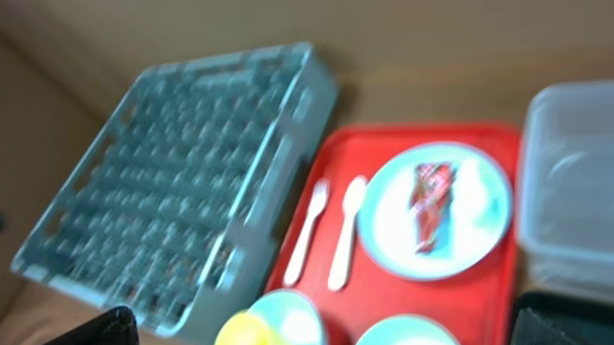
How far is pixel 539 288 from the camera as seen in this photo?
0.387 m

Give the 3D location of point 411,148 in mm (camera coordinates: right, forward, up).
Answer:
(152, 561, 34)

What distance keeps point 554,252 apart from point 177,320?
510 mm

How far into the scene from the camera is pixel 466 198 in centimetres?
47.6

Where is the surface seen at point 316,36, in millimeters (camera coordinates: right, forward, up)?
(18, 680, 234)

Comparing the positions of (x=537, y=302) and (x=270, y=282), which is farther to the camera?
(x=270, y=282)

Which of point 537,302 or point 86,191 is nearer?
point 537,302

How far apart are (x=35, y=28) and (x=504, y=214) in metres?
1.038

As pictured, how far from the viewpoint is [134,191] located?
80.2 centimetres

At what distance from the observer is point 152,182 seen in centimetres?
76.9

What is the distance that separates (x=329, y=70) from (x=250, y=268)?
39.7 centimetres

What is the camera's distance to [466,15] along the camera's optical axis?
0.542m

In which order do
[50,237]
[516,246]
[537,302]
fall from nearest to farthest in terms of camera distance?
[537,302], [516,246], [50,237]

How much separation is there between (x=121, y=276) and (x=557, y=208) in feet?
2.182

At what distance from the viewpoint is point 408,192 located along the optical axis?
0.522 m

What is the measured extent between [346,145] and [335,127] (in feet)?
0.173

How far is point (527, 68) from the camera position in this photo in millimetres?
545

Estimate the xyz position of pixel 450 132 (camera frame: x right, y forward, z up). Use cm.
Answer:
(20.0, 53.6, 5.6)

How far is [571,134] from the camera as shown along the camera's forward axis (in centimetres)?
42.7

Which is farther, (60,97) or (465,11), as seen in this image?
(60,97)

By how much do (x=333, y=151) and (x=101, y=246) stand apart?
48.0cm

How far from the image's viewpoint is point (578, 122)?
40.8 centimetres

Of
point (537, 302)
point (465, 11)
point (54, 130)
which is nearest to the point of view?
point (537, 302)
